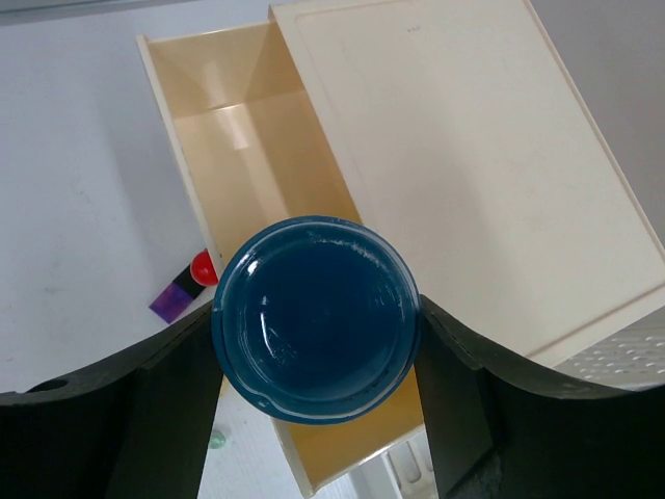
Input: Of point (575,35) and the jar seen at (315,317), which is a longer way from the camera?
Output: point (575,35)
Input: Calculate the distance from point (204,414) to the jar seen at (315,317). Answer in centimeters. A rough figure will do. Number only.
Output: 4
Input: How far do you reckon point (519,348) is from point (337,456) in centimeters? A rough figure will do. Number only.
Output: 10
